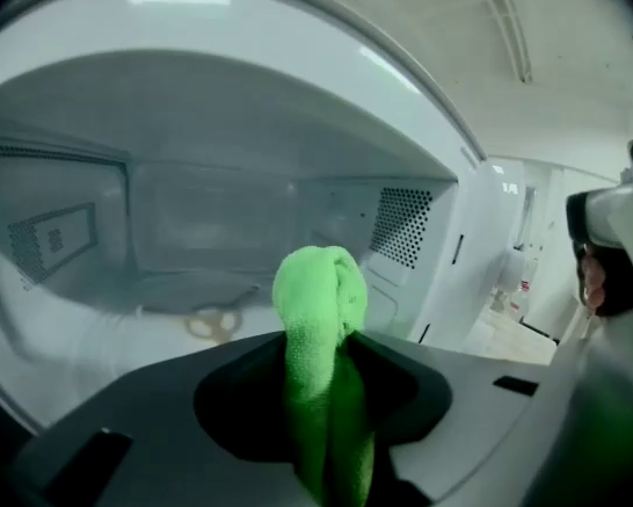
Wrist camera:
> Report the depth value at the cloth near column 320, row 291. Report lengths in cm.
around 8.7 cm
> which is deeper the three-armed hub near column 213, row 321 or the spot at pixel column 388, row 227
the three-armed hub near column 213, row 321
> How much farther than the spot at pixel column 329, row 183 is the spot at pixel column 238, row 218 from the camera? Report lengths in cm.
around 6.1 cm
> Quick check: how far is the spot at pixel column 388, row 227 from the three-armed hub near column 213, row 321? Report lengths in cm.
around 20.2 cm
> Is the spot at pixel column 179, row 212 farther from the camera than the spot at pixel column 417, row 189, or is it the other way around?
the spot at pixel column 179, row 212
> Roughly how much farther back than the spot at pixel column 252, row 374 is the spot at pixel column 340, row 261? Report lengths in cm.
around 4.0 cm
